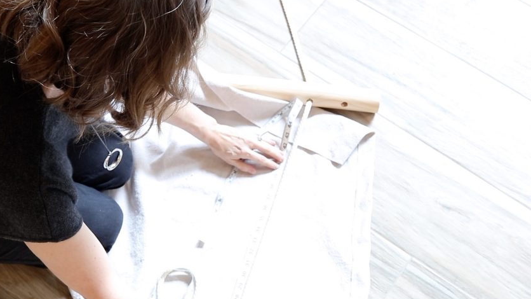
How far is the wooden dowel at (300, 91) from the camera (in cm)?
126.2
